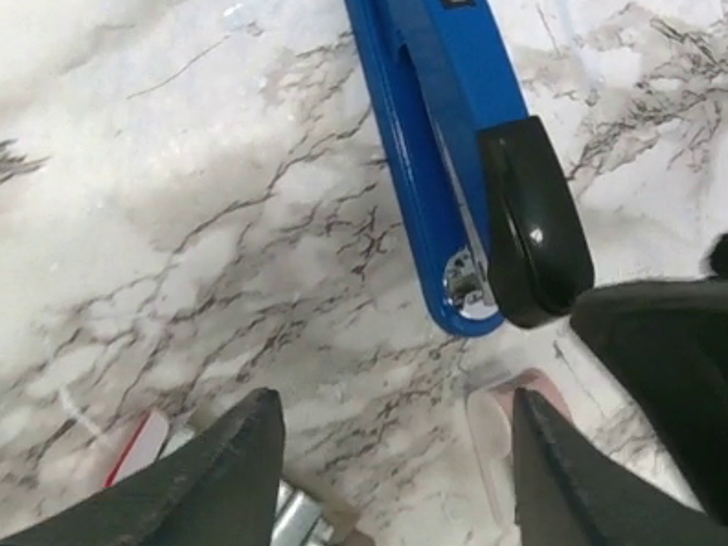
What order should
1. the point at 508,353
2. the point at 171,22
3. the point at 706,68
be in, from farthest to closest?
the point at 706,68 > the point at 508,353 > the point at 171,22

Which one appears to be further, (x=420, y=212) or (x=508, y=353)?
(x=508, y=353)

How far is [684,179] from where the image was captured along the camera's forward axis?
35.0 centimetres

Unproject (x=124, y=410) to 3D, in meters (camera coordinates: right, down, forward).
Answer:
(-0.073, 0.042, 0.249)

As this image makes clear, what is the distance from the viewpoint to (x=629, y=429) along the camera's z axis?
1.099 ft

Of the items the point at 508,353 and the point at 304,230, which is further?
the point at 508,353

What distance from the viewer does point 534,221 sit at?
0.789 ft

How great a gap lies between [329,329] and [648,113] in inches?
6.88

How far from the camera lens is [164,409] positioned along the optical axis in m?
0.254

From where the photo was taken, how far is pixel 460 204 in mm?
266

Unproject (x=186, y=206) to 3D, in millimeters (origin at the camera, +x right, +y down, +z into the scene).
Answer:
(-55, -21, 258)

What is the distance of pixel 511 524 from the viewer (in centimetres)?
30.8

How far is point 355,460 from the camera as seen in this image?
0.921 feet

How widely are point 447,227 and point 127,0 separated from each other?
0.125 m

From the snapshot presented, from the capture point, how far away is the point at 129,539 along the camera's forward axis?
3.14 inches

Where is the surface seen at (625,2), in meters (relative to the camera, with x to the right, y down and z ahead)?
(0.112, -0.116, 0.336)

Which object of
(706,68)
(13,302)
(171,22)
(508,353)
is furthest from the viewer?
(706,68)

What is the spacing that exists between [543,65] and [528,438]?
23.4cm

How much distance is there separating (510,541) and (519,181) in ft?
0.493

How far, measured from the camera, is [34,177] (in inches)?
9.46

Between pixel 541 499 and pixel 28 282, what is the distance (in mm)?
184

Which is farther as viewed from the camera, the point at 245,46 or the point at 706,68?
the point at 706,68

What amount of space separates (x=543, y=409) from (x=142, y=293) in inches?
6.30
